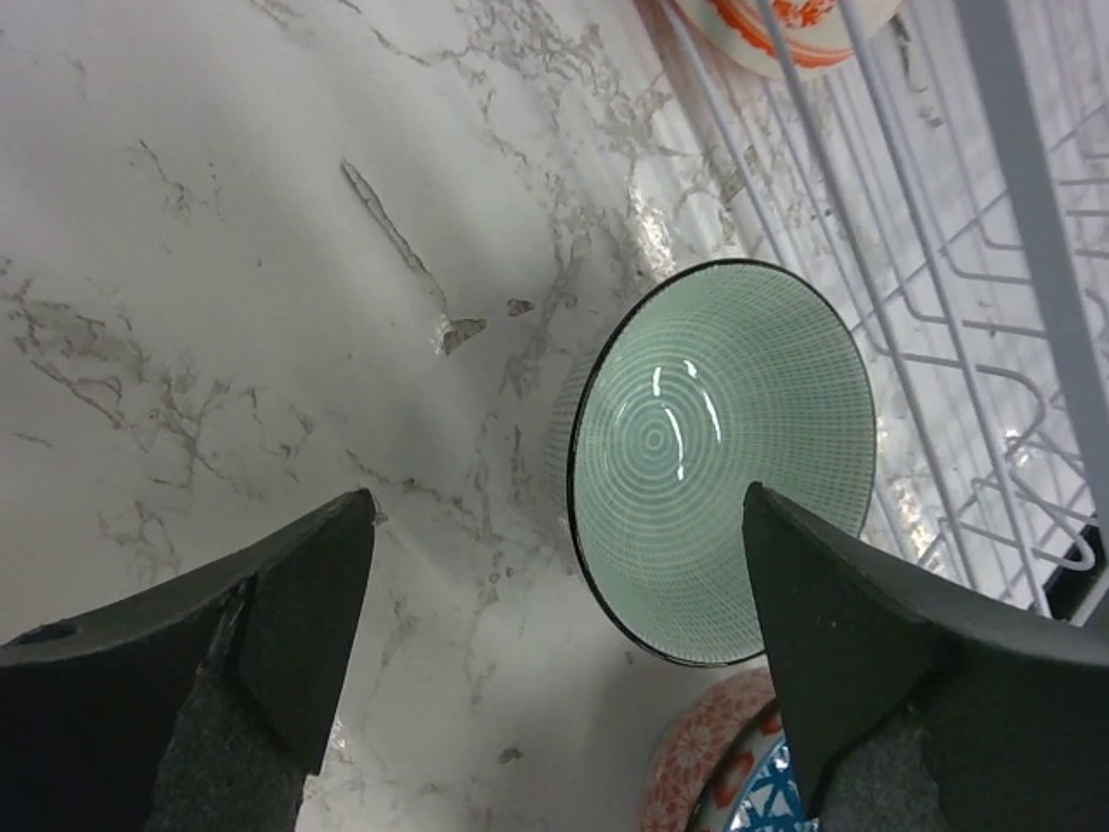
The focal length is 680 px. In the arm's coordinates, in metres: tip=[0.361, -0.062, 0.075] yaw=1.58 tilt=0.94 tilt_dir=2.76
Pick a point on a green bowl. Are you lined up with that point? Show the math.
Green bowl: at (725, 385)
Spot straight below the gripper: (460, 472)
Error right in the image ≈ 0.090 m
Error up in the image ≈ 0.026 m
Image right, in the arm's axes = (cos(yaw), sin(yaw)) = (cos(1.58), sin(1.58)) = (-0.009, 1.000)
Image up, in the arm's axes = (-sin(yaw), cos(yaw)) = (-1.000, -0.009)
Move = error right × image right + error up × image up = 0.090 × (-0.009, 1.000) + 0.026 × (-1.000, -0.009) = (-0.027, 0.090) m
Target = tip + move = (0.361, -0.062) + (-0.027, 0.090) = (0.334, 0.028) m
Length of the move = √((-0.027)² + 0.090²) = 0.094 m
Lined up (within 0.02 m)? 0.094 ≥ 0.02, so no
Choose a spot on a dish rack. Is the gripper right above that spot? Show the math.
Dish rack: at (929, 177)
Spot straight below the gripper: (460, 472)
Error right in the image ≈ 0.229 m
Error up in the image ≈ 0.122 m
Image right, in the arm's axes = (cos(yaw), sin(yaw)) = (cos(1.58), sin(1.58)) = (-0.009, 1.000)
Image up, in the arm's axes = (-sin(yaw), cos(yaw)) = (-1.000, -0.009)
Move = error right × image right + error up × image up = 0.229 × (-0.009, 1.000) + 0.122 × (-1.000, -0.009) = (-0.124, 0.228) m
Target = tip + move = (0.361, -0.062) + (-0.124, 0.228) = (0.237, 0.166) m
Length of the move = √((-0.124)² + 0.228²) = 0.260 m
Lined up (within 0.02 m)? 0.260 ≥ 0.02, so no
